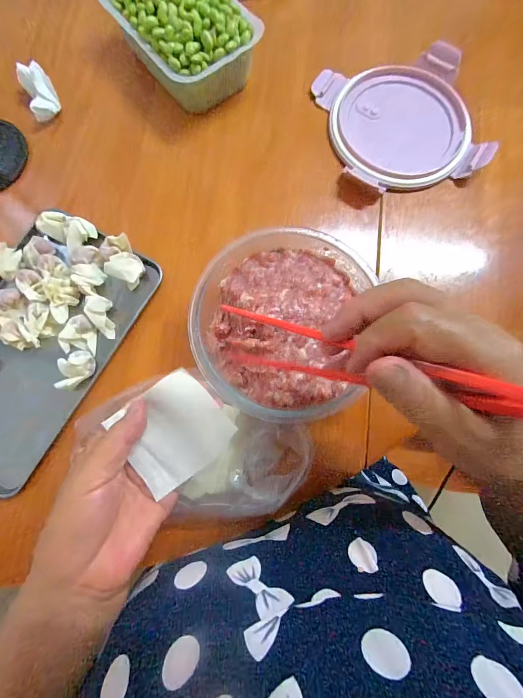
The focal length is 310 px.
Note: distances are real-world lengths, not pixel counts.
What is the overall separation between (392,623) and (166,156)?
472 millimetres

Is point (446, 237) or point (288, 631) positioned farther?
point (446, 237)

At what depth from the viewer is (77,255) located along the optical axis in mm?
318

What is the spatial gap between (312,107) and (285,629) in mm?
505

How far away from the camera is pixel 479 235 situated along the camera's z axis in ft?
1.150

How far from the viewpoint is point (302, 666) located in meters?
0.171

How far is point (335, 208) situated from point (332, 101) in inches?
5.50

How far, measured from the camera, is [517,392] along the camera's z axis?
12.7cm

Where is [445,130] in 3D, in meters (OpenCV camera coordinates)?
(0.220, -0.262, 0.371)

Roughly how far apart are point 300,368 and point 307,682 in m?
0.187

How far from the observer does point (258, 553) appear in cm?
23.8

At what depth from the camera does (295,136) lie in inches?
14.82

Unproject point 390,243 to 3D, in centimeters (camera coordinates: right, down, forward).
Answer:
(14.6, -12.0, 35.1)

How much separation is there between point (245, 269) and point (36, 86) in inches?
13.40

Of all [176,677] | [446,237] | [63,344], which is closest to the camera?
[176,677]

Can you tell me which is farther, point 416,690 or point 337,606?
point 337,606

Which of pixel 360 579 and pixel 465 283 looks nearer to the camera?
pixel 360 579

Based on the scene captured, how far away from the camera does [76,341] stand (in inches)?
12.51

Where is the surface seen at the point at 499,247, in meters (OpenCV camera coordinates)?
(0.264, -0.113, 0.345)

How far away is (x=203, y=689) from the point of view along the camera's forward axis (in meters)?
0.167

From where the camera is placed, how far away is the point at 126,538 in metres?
0.204

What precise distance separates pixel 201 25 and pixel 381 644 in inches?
21.04

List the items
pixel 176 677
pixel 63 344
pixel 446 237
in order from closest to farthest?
pixel 176 677 → pixel 63 344 → pixel 446 237
